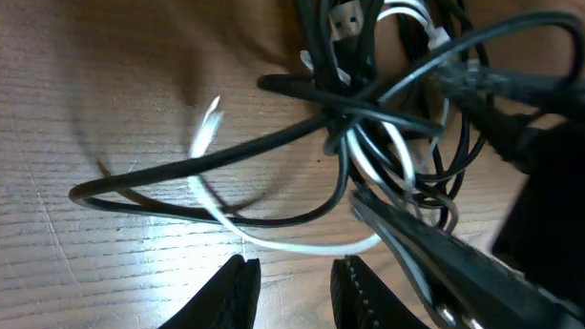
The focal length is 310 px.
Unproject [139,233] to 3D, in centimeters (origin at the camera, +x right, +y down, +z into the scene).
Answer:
(-7.8, 3.5, 15.8)

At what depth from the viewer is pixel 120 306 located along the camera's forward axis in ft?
0.545

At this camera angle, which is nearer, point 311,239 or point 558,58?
point 311,239

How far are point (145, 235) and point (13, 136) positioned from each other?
0.069 meters

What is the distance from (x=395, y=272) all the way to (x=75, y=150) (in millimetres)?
232

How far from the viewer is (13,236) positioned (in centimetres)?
13.6

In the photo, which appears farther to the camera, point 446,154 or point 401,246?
point 446,154

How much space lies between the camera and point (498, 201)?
28.1cm

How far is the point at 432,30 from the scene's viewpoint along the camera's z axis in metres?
0.180

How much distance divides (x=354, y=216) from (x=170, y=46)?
0.152 m

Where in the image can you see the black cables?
[371, 96]

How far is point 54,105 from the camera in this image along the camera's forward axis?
0.420 feet

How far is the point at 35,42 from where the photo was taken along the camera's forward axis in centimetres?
12.0

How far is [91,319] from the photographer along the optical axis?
6.37 inches

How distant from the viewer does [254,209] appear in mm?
181

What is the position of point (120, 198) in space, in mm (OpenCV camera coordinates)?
(-83, 17, 150)

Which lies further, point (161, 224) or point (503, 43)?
point (503, 43)

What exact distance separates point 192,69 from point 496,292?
0.150 meters
